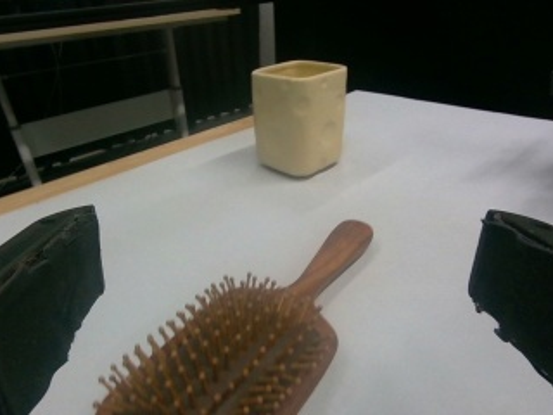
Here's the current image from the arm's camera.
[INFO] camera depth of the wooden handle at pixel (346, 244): 11.2in.
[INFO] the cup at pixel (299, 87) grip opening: 3.8in.
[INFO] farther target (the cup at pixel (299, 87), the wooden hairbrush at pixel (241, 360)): The cup.
